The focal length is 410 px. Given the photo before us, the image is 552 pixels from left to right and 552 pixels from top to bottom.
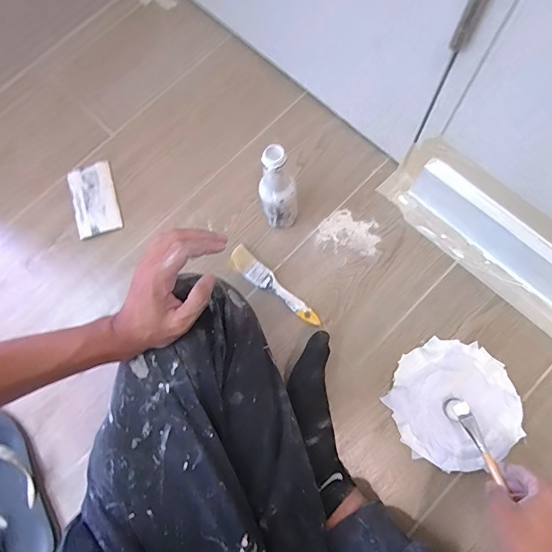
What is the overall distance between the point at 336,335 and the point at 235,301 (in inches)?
8.28

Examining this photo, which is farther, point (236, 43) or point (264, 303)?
point (236, 43)

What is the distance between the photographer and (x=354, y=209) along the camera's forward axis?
2.260ft

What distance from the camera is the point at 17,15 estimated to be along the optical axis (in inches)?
26.66

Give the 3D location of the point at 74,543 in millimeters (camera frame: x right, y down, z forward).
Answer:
(-217, 288, 441)

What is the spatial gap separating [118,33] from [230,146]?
1.085 ft

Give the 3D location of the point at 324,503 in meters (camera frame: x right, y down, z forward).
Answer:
(0.060, 0.286, 0.515)

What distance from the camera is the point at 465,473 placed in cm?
56.9

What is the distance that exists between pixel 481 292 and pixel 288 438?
0.38m

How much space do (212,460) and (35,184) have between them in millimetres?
569

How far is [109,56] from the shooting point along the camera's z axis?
0.78 metres

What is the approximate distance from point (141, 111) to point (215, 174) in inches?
7.27

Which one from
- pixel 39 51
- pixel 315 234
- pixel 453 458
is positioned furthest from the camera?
pixel 39 51

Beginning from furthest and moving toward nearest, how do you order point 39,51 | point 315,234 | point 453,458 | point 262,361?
1. point 39,51
2. point 315,234
3. point 453,458
4. point 262,361

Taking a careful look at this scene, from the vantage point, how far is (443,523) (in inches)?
22.28

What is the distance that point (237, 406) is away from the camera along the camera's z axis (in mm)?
472

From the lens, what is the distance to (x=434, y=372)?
0.61 m

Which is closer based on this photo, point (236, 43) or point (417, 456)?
point (417, 456)

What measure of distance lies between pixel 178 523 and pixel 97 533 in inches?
4.01

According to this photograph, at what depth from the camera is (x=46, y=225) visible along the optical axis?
0.69 m

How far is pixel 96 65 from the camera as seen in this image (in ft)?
2.54

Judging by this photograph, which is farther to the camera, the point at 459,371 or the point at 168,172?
the point at 168,172

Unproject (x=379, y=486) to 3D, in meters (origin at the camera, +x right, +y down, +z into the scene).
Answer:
(0.147, 0.299, 0.583)
